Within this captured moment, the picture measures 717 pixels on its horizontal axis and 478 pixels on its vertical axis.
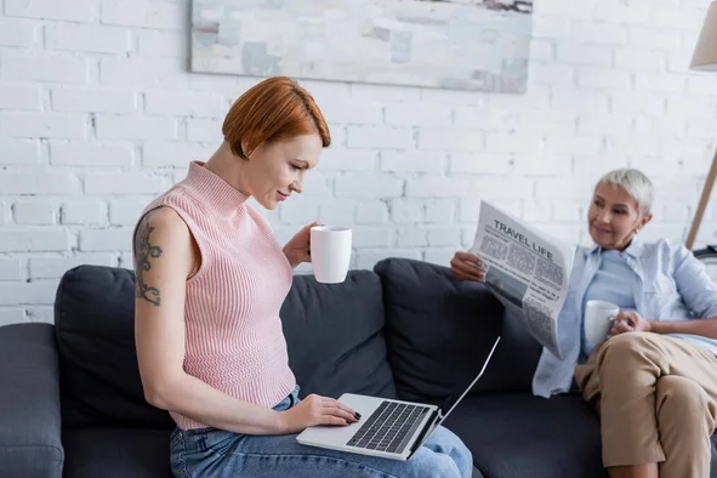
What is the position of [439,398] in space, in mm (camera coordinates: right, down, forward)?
(216, 424, 2038)

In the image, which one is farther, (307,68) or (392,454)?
(307,68)

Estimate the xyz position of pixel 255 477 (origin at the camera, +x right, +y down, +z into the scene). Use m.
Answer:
(-0.18, 0.41, 1.32)

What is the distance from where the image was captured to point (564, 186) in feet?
8.42

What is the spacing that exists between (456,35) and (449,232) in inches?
23.9

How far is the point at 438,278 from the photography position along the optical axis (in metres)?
2.12

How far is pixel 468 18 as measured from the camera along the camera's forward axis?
2.32 m

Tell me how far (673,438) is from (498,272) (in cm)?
59

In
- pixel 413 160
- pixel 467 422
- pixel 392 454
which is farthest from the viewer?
pixel 413 160

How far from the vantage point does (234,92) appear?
210 cm

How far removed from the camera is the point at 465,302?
211 cm

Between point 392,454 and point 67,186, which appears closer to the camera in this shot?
point 392,454

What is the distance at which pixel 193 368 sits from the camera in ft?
4.44

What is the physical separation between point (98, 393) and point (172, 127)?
73cm

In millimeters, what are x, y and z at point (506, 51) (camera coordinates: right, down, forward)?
(460, -582, 2380)

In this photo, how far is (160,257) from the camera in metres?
1.25

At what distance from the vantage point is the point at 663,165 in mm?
2706

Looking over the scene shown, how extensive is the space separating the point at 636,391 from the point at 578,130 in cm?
107

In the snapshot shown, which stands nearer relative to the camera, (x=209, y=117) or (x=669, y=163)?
(x=209, y=117)

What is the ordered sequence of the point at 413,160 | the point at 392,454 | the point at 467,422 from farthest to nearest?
the point at 413,160 → the point at 467,422 → the point at 392,454

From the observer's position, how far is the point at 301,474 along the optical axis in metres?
1.31

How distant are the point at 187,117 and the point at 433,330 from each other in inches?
34.5

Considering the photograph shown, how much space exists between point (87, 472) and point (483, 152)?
1.52 m
